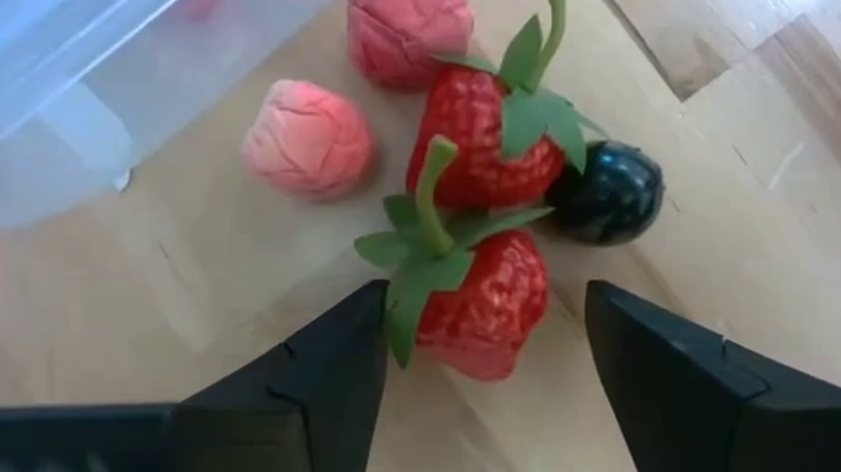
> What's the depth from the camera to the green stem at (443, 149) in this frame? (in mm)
That's 86 mm.
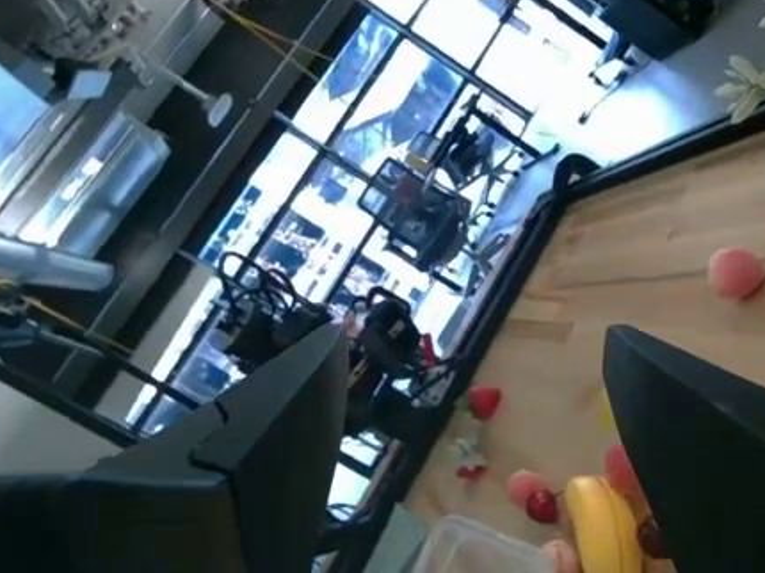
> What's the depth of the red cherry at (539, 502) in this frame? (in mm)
That's 423 mm.
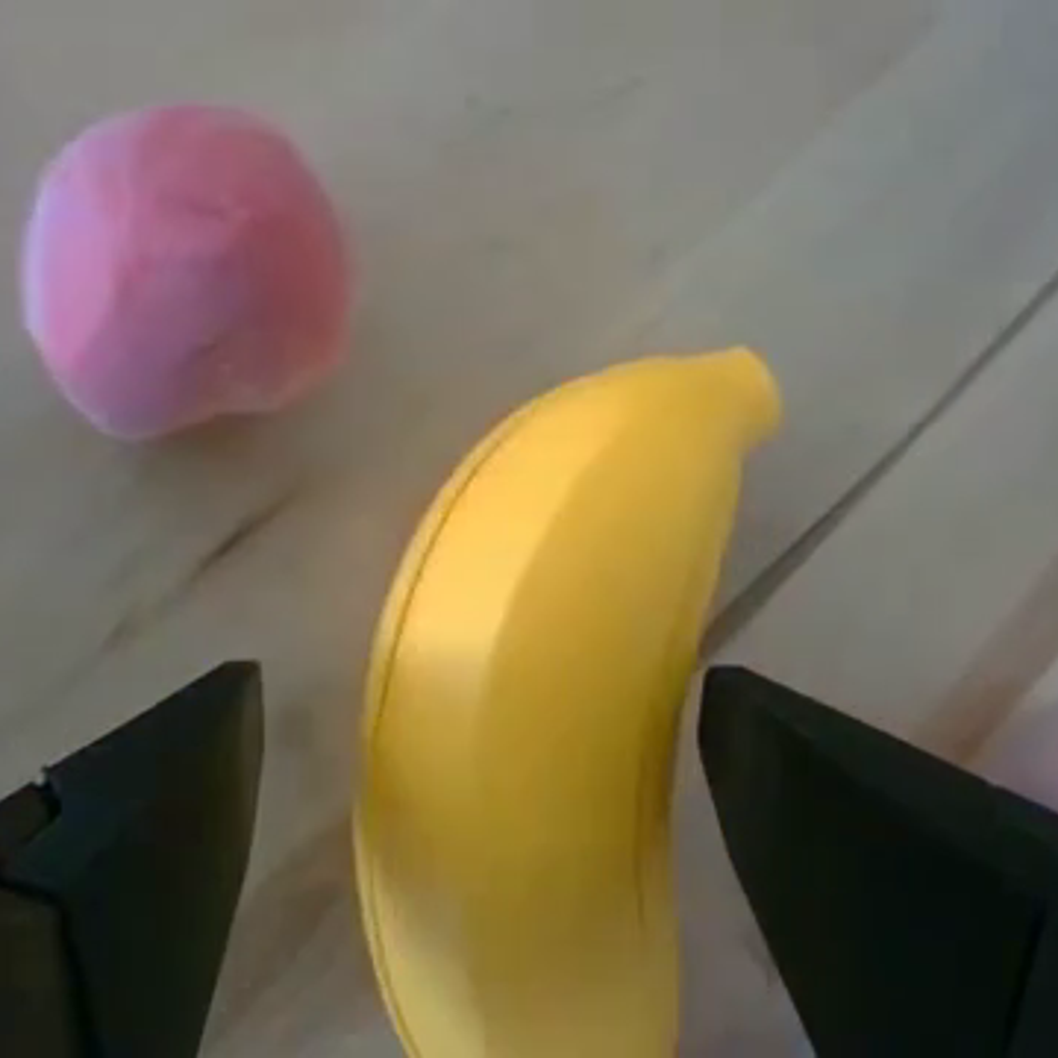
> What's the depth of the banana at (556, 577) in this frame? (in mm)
That's 97 mm.
